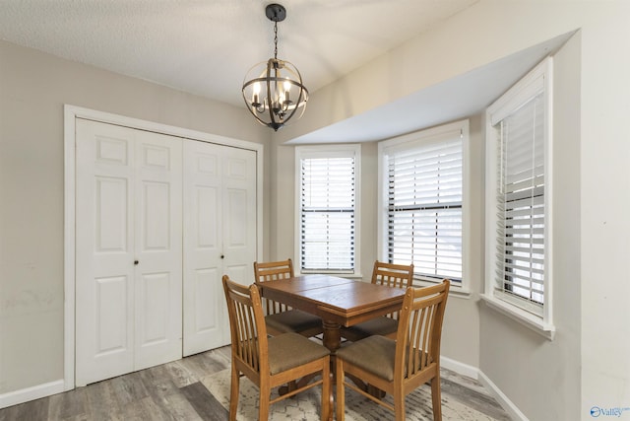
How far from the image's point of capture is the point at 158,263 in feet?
9.68

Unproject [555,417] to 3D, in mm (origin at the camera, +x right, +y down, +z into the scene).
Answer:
(1295, 1112, 1689)

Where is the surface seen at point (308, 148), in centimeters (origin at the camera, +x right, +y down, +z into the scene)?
(-8, -74, 373)

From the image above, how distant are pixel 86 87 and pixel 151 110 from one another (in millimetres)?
502

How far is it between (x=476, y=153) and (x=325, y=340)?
1968 millimetres

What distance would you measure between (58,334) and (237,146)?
2290 mm

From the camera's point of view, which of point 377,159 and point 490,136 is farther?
point 377,159

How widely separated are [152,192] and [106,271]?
77 cm

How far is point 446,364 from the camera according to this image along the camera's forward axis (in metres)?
2.81

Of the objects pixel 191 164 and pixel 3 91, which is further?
pixel 191 164

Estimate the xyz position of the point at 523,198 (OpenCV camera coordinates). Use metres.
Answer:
(1.39, -0.08, 2.10)

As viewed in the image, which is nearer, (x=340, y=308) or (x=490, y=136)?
(x=340, y=308)

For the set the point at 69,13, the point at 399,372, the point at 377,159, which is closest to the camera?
the point at 399,372

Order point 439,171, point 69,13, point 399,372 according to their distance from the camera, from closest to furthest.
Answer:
point 399,372
point 69,13
point 439,171

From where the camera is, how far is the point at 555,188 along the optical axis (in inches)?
67.4

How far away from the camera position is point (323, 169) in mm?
3719

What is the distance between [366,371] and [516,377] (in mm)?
1087

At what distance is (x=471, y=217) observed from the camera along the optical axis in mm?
2713

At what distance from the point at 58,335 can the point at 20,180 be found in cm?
120

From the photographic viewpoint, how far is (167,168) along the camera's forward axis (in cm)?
302

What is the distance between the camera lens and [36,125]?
94.0 inches

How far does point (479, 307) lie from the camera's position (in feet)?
8.60

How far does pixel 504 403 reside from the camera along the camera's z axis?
7.14 ft
